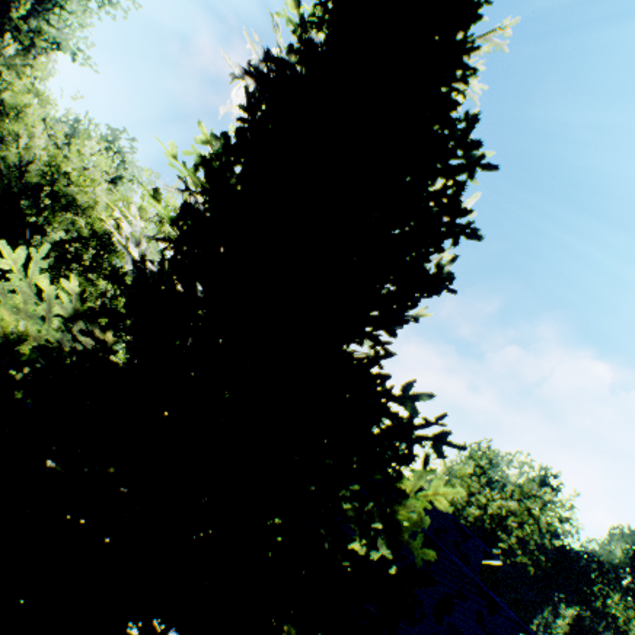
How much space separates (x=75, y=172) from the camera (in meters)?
20.0

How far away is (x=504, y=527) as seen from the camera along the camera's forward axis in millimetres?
61325

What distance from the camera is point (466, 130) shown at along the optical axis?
6.92 m

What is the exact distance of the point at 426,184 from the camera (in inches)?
287

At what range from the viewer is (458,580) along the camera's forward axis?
79.2ft

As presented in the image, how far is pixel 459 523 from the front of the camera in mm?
33887

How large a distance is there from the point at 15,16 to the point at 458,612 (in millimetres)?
31394

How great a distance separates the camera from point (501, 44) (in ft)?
36.4

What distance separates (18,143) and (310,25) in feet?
56.3

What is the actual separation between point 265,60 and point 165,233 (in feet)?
50.9

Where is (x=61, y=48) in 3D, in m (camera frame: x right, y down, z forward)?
(-13.19, -13.88, 21.92)

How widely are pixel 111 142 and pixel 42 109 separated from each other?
31089 mm

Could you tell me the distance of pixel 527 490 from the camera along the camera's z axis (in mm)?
61294

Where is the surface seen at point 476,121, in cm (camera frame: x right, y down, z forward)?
(224, -284, 687)

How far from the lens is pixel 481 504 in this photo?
62248mm

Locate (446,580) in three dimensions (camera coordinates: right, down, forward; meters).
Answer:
(6.01, 12.61, 24.13)
